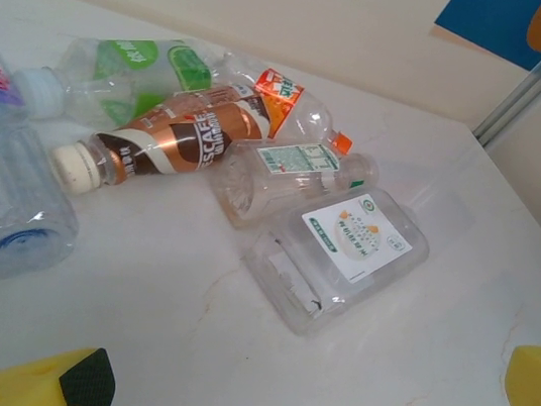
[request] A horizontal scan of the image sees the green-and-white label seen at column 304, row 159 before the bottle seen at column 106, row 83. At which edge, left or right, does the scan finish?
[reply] Left.
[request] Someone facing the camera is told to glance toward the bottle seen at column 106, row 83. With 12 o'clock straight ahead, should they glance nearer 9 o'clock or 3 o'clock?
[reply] 3 o'clock.
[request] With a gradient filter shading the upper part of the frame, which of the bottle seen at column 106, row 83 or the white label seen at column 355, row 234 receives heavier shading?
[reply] The bottle.
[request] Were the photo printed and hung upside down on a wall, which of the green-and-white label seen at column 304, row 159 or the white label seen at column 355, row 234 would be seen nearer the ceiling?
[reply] The white label.
